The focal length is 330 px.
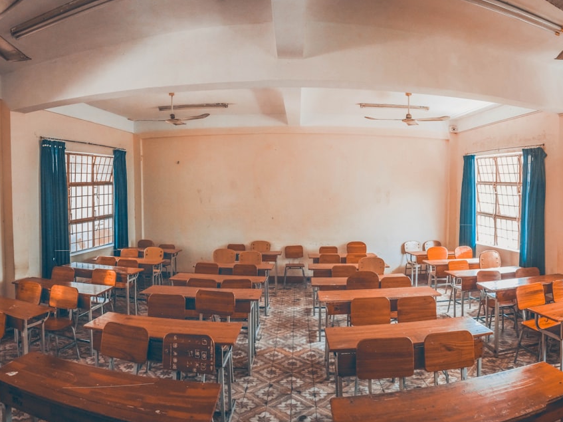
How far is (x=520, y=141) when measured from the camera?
5991 millimetres

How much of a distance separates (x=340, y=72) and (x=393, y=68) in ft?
2.17

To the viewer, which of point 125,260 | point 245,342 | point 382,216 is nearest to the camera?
point 245,342

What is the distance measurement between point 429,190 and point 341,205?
2.23 meters

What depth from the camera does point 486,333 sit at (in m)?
2.87

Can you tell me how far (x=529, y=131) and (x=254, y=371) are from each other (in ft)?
20.2

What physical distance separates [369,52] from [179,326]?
11.9 ft

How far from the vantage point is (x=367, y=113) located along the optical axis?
7.54 meters

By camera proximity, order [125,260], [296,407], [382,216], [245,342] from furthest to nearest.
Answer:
[382,216] > [125,260] > [245,342] > [296,407]

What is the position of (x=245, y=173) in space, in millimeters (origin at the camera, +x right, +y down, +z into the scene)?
(-855, -911, 7987)

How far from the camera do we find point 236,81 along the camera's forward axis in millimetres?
3844

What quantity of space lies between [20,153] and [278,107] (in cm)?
463

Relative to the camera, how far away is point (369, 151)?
7.85 meters

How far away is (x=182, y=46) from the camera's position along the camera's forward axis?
399cm

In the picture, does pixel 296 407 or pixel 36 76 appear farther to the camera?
pixel 36 76

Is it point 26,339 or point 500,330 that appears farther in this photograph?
point 500,330

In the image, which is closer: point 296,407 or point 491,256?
point 296,407

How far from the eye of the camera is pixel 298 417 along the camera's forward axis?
9.68ft

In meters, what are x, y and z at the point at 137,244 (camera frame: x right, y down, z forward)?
(-3.54, 0.83, 8.26)

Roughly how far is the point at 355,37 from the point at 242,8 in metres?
1.32

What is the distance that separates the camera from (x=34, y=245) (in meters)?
5.60

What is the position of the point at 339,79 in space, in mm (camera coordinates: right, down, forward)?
(677, -1512, 3780)

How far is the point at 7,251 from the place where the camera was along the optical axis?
524 centimetres
